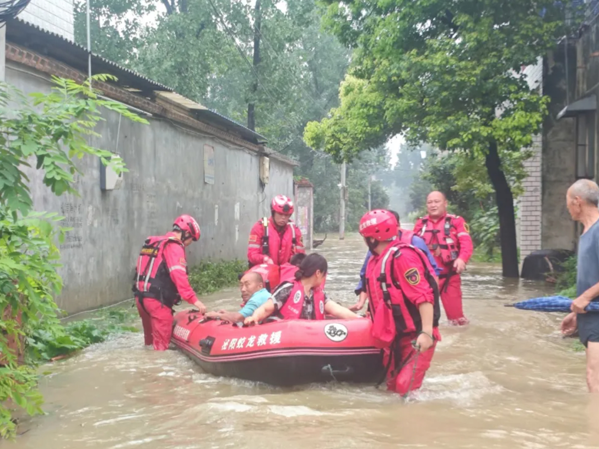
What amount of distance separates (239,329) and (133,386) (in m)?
1.08

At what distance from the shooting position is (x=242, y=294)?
6.84 meters

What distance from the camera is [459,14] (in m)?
12.8

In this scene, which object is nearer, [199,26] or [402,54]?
[402,54]

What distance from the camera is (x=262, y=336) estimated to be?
5.61m

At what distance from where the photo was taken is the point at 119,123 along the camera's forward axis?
10599 millimetres

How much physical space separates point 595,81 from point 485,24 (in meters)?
2.46

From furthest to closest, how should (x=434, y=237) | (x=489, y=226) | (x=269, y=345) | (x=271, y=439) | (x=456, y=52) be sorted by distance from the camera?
(x=489, y=226) → (x=456, y=52) → (x=434, y=237) → (x=269, y=345) → (x=271, y=439)

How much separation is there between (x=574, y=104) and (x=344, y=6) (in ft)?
19.4

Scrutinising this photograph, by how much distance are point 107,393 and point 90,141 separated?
16.2 ft

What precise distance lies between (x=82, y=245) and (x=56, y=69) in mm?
2384

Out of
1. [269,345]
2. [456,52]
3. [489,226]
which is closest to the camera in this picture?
[269,345]

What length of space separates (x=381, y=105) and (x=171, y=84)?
10.1 m

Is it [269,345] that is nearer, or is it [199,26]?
[269,345]

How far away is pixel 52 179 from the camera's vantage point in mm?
4212

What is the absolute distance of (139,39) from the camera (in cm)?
2641

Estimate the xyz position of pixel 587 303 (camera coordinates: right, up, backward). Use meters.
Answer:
(1.95, -0.53, -4.70)

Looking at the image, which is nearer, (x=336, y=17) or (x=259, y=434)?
(x=259, y=434)

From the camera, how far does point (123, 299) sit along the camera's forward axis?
35.8 feet

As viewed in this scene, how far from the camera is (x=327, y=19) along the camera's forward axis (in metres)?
15.0

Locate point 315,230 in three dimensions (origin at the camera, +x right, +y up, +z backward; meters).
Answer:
(1.15, -0.45, -49.48)

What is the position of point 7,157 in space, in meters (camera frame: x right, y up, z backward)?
(-1.74, 0.40, -4.11)

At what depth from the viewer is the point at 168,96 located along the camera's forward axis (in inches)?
519
